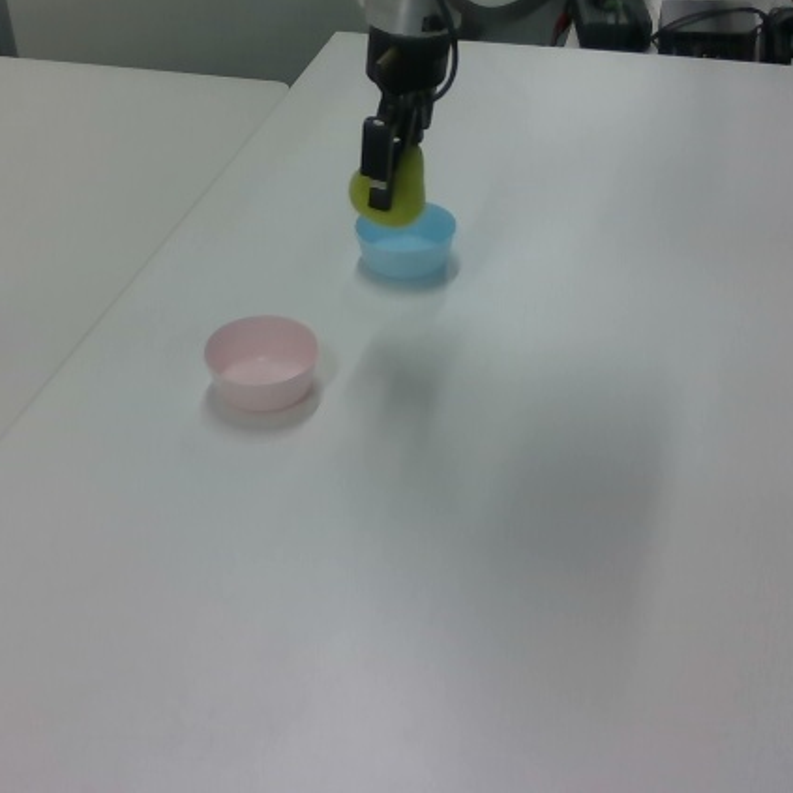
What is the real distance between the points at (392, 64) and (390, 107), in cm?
4.2
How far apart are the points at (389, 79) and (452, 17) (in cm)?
7.7
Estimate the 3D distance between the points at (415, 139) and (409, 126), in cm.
7.3
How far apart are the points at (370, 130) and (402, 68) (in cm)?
6.0
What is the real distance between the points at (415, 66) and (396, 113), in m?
0.046
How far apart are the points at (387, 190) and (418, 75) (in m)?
0.117
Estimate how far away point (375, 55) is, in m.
1.020
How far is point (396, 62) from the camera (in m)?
1.010
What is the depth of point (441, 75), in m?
1.029
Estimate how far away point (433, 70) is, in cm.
101.7
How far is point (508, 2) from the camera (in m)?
0.852
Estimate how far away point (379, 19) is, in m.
0.990
